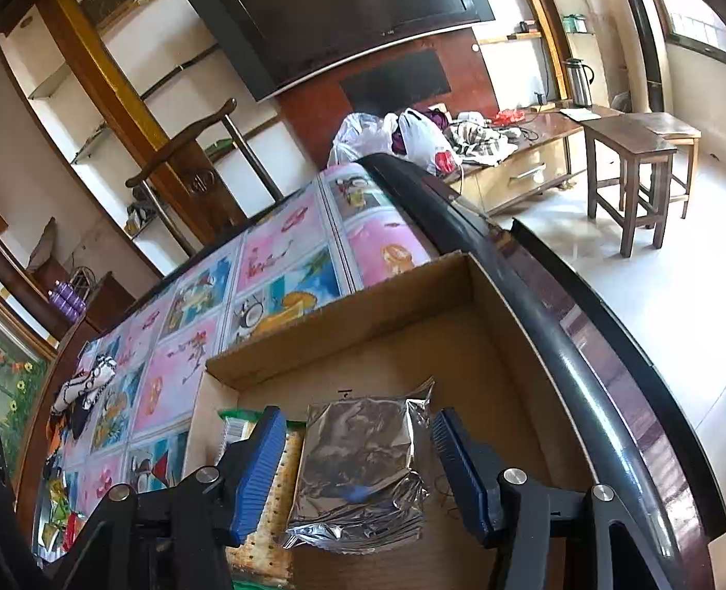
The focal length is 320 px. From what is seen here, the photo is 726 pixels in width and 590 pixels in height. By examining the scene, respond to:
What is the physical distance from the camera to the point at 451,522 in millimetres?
111

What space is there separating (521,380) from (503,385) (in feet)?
0.045

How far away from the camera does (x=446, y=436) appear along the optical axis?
0.090 metres

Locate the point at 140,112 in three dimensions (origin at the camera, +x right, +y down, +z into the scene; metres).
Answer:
(-0.966, -0.849, 0.975)

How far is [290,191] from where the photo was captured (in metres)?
1.503

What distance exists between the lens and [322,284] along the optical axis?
11.25 inches

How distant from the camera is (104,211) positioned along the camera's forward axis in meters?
1.051

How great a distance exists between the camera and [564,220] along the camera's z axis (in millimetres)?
1259

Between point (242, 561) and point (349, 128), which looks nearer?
point (242, 561)

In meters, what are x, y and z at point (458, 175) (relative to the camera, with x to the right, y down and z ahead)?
(0.381, -0.489, 1.185)

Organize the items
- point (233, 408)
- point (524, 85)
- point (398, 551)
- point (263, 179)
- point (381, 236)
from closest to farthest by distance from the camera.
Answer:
point (398, 551) → point (233, 408) → point (381, 236) → point (263, 179) → point (524, 85)

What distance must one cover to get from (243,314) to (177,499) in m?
0.274

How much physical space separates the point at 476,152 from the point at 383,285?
1.269 m

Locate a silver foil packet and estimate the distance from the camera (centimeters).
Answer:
[359,465], 12.5 centimeters

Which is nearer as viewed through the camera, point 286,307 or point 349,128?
point 286,307

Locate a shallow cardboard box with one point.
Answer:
[488, 304]

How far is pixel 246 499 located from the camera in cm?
6.7

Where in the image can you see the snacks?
[61, 516]

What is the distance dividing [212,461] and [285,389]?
0.075 m

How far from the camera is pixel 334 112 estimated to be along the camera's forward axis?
1.304 meters
